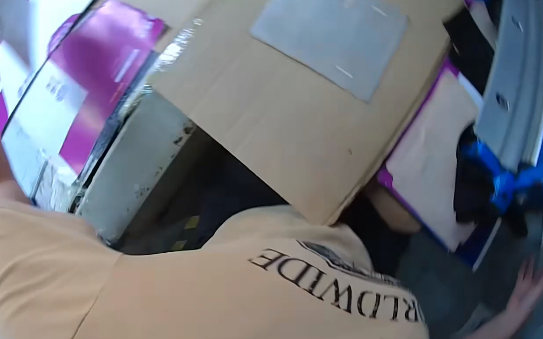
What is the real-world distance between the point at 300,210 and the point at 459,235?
306 mm

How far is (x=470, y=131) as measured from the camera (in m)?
0.207

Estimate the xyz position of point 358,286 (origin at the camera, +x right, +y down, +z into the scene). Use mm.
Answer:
(71, 92, 192)

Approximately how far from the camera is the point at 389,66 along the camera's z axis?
38.2cm

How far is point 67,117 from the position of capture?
0.428 metres

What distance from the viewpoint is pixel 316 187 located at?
391 mm

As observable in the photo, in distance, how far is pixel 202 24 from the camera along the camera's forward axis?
391 mm

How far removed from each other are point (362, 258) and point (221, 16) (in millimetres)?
425

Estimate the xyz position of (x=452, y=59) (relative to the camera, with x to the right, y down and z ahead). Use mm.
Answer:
(337, -187, 380)

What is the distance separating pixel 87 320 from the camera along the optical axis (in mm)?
113

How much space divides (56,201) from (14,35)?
1.773 feet

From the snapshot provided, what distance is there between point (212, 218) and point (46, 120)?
459 millimetres

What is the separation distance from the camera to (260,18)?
38.5 centimetres

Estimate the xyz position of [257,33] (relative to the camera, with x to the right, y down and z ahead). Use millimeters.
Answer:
(-16, -213, 387)

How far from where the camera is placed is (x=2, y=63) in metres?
0.441

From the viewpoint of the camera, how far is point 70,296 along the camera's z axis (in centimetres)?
12.2
